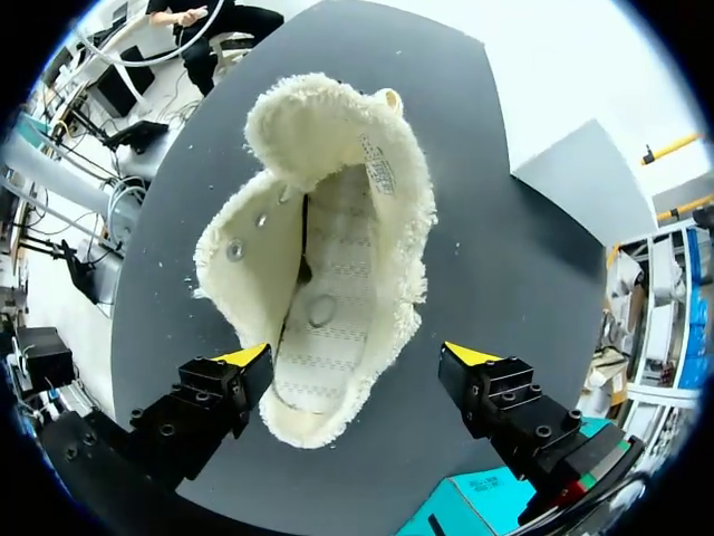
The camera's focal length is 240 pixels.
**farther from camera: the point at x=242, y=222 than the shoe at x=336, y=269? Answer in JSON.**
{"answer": false}

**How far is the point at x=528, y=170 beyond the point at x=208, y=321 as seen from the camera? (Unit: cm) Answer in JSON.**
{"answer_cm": 4.0}

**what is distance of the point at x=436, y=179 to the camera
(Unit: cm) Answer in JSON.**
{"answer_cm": 20.8}

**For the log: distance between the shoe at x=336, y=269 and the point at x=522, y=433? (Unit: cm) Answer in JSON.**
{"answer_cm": 15.6}

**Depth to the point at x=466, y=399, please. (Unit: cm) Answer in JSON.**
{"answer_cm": 7.7}

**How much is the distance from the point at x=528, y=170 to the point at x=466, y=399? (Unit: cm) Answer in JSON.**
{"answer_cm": 25.9}

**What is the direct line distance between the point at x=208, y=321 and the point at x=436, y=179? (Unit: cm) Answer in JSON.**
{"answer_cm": 24.3}

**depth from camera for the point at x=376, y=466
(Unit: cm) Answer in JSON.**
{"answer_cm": 16.8}

